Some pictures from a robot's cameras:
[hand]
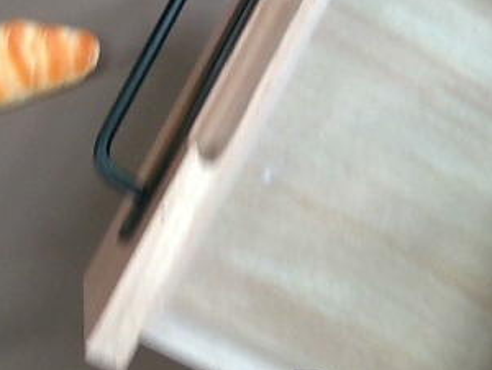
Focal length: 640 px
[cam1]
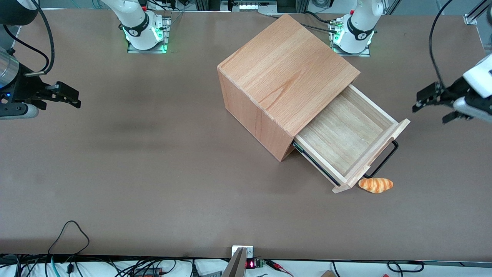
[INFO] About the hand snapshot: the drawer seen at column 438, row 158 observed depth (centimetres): 39
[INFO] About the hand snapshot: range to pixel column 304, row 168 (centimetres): 36
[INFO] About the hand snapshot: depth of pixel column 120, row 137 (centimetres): 54
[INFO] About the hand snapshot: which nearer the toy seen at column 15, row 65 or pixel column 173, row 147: pixel column 173, row 147
